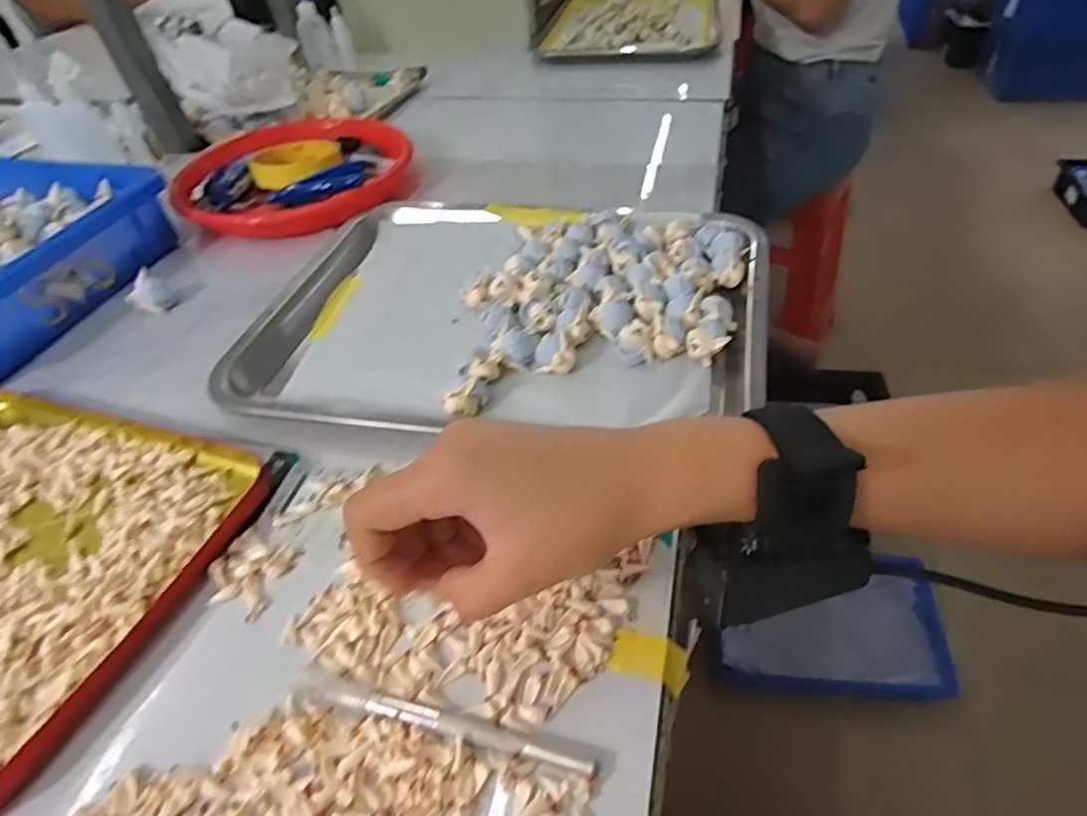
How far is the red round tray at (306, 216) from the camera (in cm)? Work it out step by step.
Edges: (168, 198), (412, 162)
True size ~ 24.2 cm
Size in the image = sqrt((412 - 168)**2 + (198 - 162)**2) = 247 px
Focal length ~ 620 px
Distance = focal length * true size / size in the image = 620 * 24.2 / 247 = 60.7 cm
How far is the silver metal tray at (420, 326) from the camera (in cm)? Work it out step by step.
Edges: (209, 373), (765, 396)
True size ~ 40.7 cm
Size in the image = sqrt((765 - 209)**2 + (396 - 373)**2) = 556 px
Distance = focal length * true size / size in the image = 620 * 40.7 / 556 = 45.4 cm
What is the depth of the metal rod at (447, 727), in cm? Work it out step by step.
Edges: (300, 681), (598, 769)
True size ~ 13.3 cm
Size in the image = sqrt((598 - 300)**2 + (769 - 681)**2) = 311 px
Distance = focal length * true size / size in the image = 620 * 13.3 / 311 = 26.5 cm
